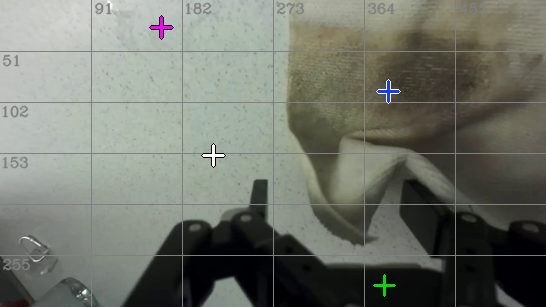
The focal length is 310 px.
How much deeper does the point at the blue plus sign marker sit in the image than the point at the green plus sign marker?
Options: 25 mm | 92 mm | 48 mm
92 mm

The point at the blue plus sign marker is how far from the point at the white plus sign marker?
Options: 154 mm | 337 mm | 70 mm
154 mm

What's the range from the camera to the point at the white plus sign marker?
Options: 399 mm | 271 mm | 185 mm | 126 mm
271 mm

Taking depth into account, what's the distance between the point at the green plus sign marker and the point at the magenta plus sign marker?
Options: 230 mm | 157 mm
230 mm

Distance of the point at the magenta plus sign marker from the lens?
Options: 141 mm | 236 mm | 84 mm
236 mm

